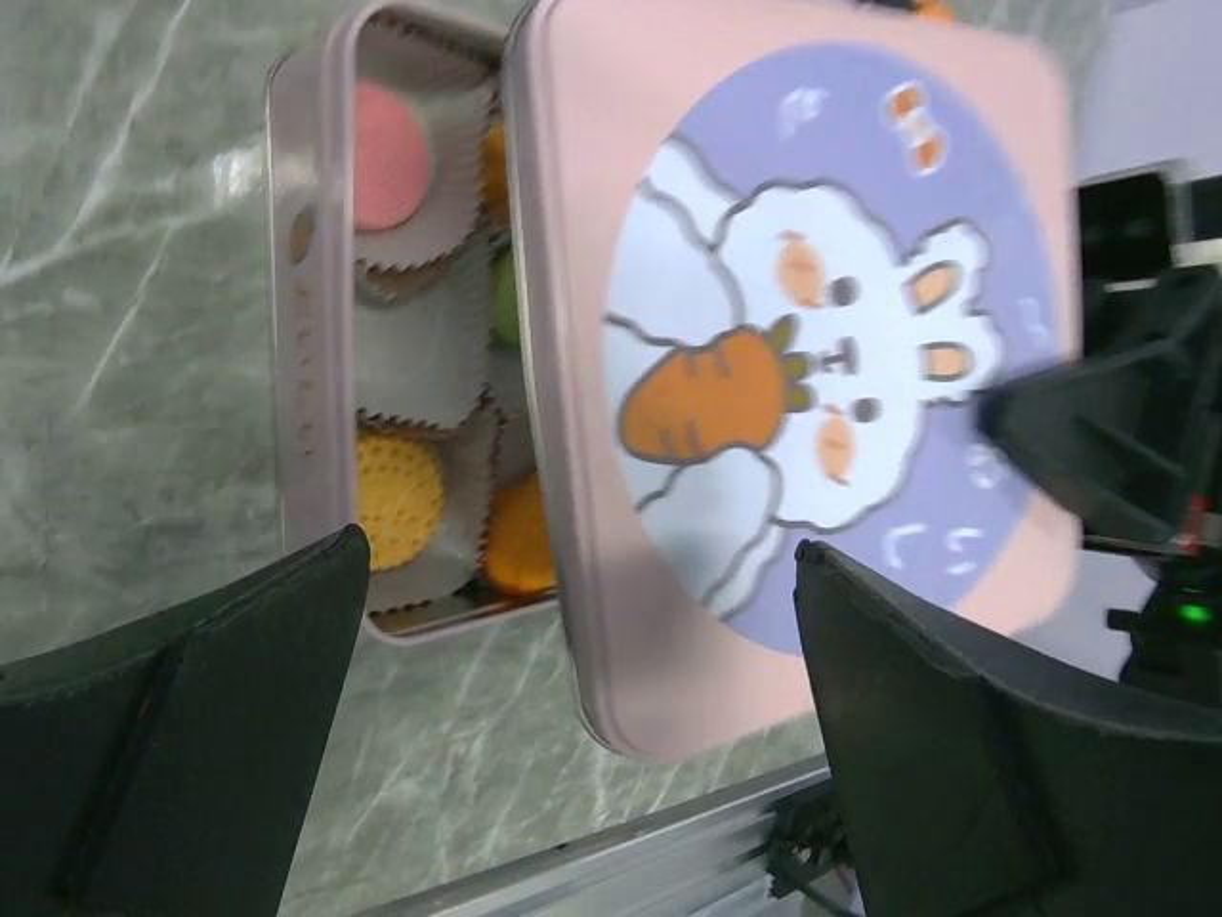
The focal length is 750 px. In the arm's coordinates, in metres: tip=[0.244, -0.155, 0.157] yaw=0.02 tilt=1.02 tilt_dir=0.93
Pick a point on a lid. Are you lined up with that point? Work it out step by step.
Lid: pixel (795, 218)
Spot straight below the gripper: (294, 471)
Offset right in the picture ≈ 0.066 m
Offset up in the picture ≈ 0.073 m
Picture right, in the arm's axes = (cos(yaw), sin(yaw)) = (cos(0.02), sin(0.02)) = (1.000, 0.020)
Picture up, in the arm's axes = (-sin(yaw), cos(yaw)) = (-0.020, 1.000)
Move = offset right · picture right + offset up · picture up = 0.066 · (1.000, 0.020) + 0.073 · (-0.020, 1.000) = (0.065, 0.074) m
Goal = tip + move = (0.244, -0.155) + (0.065, 0.074) = (0.309, -0.081) m
Length of the move = √(0.065² + 0.074²) = 0.098 m
Lined up (within 0.02 m)? 0.098 ≥ 0.02, so no
